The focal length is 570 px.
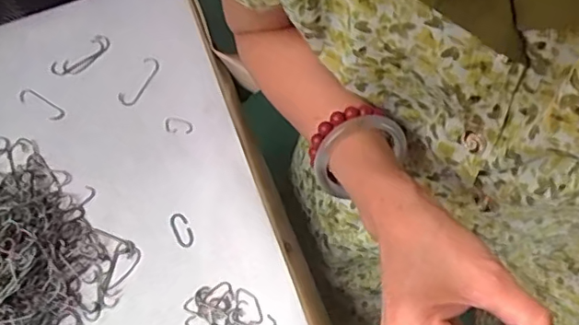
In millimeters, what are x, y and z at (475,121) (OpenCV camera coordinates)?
(114, -25, 348)

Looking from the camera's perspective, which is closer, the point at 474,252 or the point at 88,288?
the point at 474,252

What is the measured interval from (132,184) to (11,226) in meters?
0.095

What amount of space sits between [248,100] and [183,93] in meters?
0.080

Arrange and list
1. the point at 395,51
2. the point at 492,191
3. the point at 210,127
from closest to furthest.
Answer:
1. the point at 395,51
2. the point at 492,191
3. the point at 210,127

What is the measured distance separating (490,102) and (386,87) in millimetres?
70

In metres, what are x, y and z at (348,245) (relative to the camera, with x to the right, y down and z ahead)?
(0.055, 0.078, 0.530)

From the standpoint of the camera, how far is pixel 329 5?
32.6 centimetres

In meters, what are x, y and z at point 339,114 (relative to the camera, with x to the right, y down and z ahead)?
(0.032, -0.030, 0.363)

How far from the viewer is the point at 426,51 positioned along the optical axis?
0.325 m

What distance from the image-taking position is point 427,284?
276 millimetres

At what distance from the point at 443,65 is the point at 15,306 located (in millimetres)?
343

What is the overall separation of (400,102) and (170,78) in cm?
21.9

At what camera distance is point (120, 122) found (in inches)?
18.96

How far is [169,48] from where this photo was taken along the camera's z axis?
520mm

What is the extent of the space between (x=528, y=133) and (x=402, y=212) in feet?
0.259

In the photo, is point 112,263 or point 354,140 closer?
point 354,140

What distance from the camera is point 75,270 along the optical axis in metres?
0.436

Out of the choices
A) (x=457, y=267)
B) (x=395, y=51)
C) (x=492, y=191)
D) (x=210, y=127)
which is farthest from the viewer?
(x=210, y=127)

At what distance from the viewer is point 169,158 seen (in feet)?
1.547

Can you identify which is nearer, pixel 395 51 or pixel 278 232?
pixel 395 51

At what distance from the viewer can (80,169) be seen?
0.471 m

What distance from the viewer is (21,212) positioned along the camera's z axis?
0.443m
